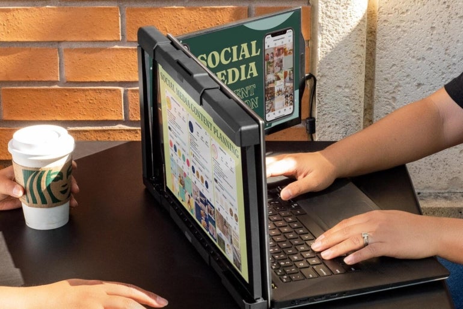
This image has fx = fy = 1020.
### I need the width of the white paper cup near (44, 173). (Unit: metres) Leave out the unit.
0.08

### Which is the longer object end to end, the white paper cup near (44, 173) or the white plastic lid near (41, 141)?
white paper cup

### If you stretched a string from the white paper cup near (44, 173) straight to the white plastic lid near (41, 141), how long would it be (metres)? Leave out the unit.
0.05

